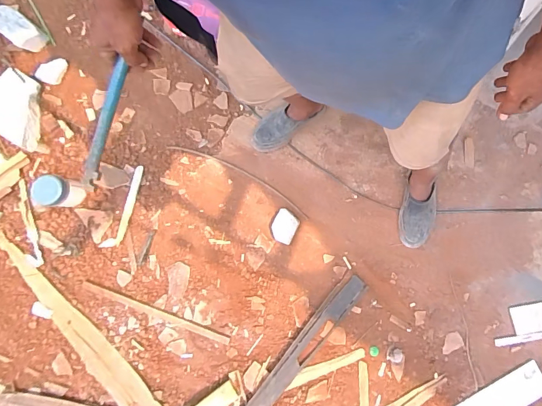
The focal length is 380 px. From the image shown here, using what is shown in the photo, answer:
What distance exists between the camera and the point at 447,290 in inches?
44.94

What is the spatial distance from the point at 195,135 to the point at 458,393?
3.777 ft

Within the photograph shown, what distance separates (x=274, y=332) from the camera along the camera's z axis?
120.9 cm

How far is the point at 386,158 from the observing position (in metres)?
1.198

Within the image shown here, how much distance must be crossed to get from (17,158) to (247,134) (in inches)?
28.89

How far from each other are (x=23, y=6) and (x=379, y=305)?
1582 mm

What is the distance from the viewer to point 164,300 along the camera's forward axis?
128.5cm

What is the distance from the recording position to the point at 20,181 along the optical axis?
53.20 inches

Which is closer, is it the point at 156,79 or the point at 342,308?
the point at 342,308

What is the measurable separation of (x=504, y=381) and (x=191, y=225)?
42.22 inches

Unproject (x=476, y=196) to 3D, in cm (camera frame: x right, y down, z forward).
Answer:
(67.3, -1.9, 115.6)

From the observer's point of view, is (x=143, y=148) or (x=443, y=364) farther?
(x=143, y=148)

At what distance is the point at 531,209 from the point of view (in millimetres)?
1120

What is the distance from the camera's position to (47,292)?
1.309m

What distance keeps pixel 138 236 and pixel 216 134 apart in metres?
0.409

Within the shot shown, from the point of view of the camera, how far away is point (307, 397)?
3.836ft

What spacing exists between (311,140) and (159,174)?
1.693ft

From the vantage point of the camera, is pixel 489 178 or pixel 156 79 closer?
pixel 489 178

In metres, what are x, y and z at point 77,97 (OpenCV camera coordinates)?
(-0.643, -0.365, 1.379)

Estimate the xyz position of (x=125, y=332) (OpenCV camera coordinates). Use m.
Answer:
(-0.434, 0.389, 1.296)

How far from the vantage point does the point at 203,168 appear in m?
1.308
